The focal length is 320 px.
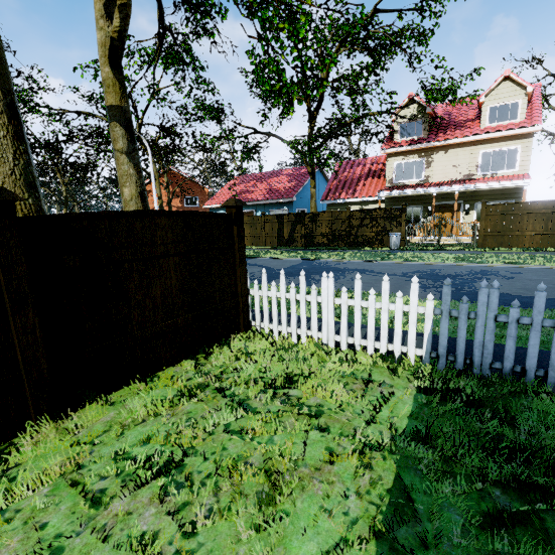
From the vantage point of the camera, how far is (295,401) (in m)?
3.33

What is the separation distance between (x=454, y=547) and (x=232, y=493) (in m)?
1.42

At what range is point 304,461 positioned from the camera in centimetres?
253

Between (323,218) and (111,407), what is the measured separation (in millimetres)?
19856

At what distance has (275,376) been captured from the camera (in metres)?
4.06

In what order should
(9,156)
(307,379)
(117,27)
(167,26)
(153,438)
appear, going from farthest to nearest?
(167,26) → (117,27) → (9,156) → (307,379) → (153,438)

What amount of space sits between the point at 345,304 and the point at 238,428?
243 cm

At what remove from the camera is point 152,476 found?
2372 millimetres

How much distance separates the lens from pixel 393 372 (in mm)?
4043

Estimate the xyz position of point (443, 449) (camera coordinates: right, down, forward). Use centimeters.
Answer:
(131, 137, 250)

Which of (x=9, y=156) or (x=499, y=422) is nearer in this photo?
(x=499, y=422)

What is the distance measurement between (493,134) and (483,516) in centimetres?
2260

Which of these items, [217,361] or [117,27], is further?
[117,27]

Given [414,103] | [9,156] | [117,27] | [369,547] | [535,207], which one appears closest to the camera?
[369,547]

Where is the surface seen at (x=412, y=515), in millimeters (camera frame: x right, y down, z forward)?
(847, 1497, 1966)

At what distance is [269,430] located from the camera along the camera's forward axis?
288cm

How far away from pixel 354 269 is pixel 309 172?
1202cm

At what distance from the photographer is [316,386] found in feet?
12.4

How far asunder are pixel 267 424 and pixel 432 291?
7.56 m

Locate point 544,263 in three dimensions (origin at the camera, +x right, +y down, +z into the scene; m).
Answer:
(10.31, -0.51, 12.63)

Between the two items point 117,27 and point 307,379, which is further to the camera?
point 117,27

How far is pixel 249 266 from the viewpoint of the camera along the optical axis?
51.6 ft

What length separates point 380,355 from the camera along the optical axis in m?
4.51
